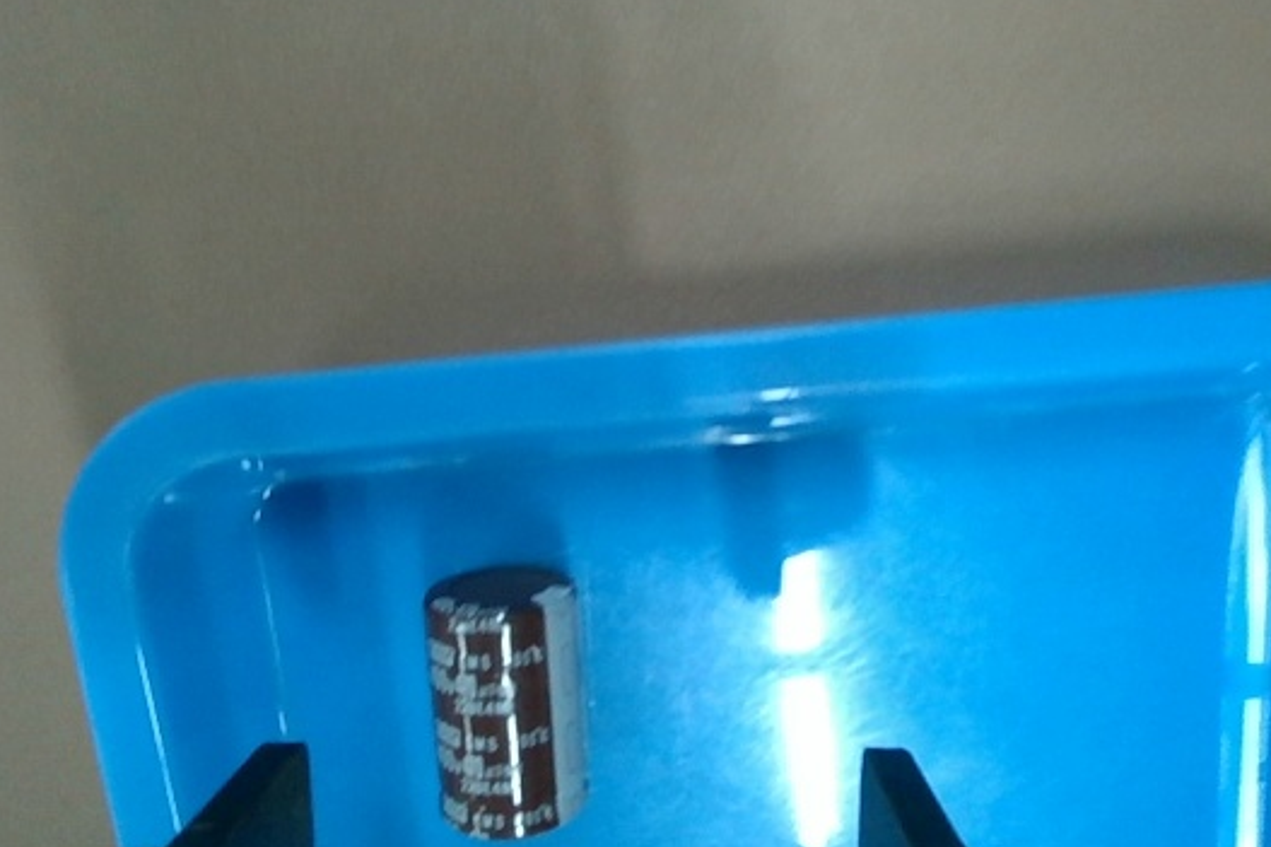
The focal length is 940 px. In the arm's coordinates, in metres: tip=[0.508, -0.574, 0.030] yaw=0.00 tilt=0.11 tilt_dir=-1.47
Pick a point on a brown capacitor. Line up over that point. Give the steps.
Brown capacitor: at (507, 703)
Spot straight below the gripper: (590, 743)
Gap right in the image ≈ -0.014 m
Gap up in the image ≈ 0.013 m
Image right, in the arm's axes = (cos(yaw), sin(yaw)) = (cos(0.00), sin(0.00)) = (1.000, 0.000)
Image up, in the arm's axes = (-sin(yaw), cos(yaw)) = (0.000, 1.000)
Move = gap right × image right + gap up × image up = -0.014 × (1.000, 0.000) + 0.013 × (0.000, 1.000) = (-0.014, 0.013) m
Target = tip + move = (0.508, -0.574) + (-0.014, 0.013) = (0.494, -0.561) m
Distance to move = √((-0.014)² + 0.013²) = 0.019 m
Already lined up (within 0.02 m)? 0.019 < 0.02, so yes
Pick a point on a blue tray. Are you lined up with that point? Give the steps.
Blue tray: at (1072, 553)
Spot straight below the gripper: (590, 743)
Gap right in the image ≈ 0.102 m
Gap up in the image ≈ 0.030 m
Image right, in the arm's axes = (cos(yaw), sin(yaw)) = (cos(0.00), sin(0.00)) = (1.000, 0.000)
Image up, in the arm's axes = (-sin(yaw), cos(yaw)) = (0.000, 1.000)
Move = gap right × image right + gap up × image up = 0.102 × (1.000, 0.000) + 0.030 × (0.000, 1.000) = (0.102, 0.030) m
Target = tip + move = (0.508, -0.574) + (0.102, 0.030) = (0.610, -0.544) m
Distance to move = √(0.102² + 0.030²) = 0.106 m
Lined up (within 0.02 m)? 0.106 ≥ 0.02, so no
